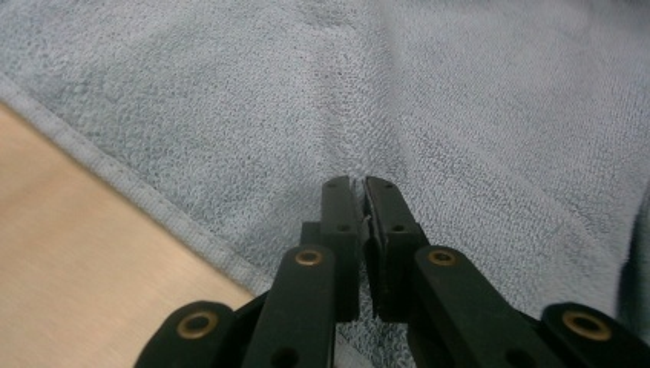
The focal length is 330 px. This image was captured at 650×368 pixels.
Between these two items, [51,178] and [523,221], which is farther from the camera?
[523,221]

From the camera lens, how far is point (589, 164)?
0.571ft

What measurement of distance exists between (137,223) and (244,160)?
1.71 inches

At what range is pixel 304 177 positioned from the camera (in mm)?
126

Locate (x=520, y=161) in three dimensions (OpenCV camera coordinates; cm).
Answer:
(9.9, -1.1, 16.8)

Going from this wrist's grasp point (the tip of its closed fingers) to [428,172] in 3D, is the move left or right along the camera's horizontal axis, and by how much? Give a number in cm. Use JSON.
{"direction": "right", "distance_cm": 3.7}

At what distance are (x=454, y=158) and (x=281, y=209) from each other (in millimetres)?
92

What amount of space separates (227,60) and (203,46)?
14 mm

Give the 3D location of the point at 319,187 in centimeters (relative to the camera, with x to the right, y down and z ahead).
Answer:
(-0.2, 0.1, 12.6)

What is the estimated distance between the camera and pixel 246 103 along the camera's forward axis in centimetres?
15.1

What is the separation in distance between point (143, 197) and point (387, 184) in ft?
0.25

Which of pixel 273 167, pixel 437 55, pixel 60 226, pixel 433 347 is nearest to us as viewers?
pixel 433 347

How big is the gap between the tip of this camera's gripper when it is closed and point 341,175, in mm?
20

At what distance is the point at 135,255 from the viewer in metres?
0.09

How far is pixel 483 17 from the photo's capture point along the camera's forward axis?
0.22m

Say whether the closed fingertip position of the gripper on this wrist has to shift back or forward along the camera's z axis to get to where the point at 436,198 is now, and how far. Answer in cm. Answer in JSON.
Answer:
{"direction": "forward", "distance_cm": 2.7}

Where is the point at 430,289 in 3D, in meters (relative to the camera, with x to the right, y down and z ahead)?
(0.020, 0.020, 0.063)

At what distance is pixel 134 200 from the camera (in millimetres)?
102

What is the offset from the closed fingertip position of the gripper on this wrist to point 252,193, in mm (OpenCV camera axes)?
(-35, -4, 2)

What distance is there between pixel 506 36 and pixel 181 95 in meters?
0.20

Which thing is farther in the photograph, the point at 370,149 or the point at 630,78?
the point at 630,78

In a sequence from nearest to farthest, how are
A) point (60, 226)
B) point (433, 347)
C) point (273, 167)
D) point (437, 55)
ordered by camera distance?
1. point (433, 347)
2. point (60, 226)
3. point (273, 167)
4. point (437, 55)

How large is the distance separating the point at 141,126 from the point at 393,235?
0.338 feet

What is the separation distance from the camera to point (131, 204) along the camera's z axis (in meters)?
0.10

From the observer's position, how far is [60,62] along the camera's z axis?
133mm

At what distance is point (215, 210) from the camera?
109 millimetres

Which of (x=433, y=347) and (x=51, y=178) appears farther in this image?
(x=51, y=178)
